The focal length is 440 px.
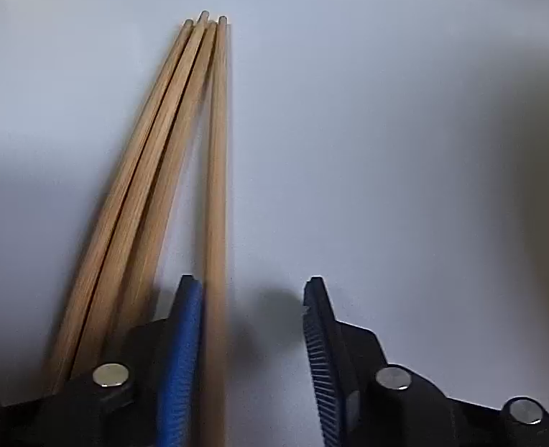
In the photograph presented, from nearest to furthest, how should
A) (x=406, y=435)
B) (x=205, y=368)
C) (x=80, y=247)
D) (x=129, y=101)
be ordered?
(x=406, y=435) < (x=205, y=368) < (x=80, y=247) < (x=129, y=101)

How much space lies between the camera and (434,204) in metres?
0.16

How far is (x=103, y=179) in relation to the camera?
15.4 centimetres

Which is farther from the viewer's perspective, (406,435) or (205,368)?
(205,368)

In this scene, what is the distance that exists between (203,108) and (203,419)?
0.398 ft

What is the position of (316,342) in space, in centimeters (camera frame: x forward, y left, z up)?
(9.8, -1.0, -2.7)

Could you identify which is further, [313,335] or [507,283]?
[507,283]

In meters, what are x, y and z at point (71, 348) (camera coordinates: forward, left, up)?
(0.115, 0.058, -0.037)

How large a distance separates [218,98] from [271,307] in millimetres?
91

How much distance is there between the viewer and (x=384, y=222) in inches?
5.93

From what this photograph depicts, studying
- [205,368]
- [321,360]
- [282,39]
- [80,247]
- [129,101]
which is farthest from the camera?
[282,39]

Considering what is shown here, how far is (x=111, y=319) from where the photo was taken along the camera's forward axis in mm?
123

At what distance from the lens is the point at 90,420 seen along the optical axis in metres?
0.07

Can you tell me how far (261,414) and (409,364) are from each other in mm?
45

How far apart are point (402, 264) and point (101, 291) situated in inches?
3.77

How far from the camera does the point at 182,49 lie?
198mm

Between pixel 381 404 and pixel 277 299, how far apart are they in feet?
0.20

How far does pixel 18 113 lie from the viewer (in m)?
0.17

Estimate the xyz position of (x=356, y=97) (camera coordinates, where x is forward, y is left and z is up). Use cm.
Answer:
(18.7, -3.6, 5.5)

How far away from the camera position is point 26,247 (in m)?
0.14

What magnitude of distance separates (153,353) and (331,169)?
0.329 feet

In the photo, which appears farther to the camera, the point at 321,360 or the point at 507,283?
the point at 507,283

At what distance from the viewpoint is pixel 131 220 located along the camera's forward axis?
0.14m
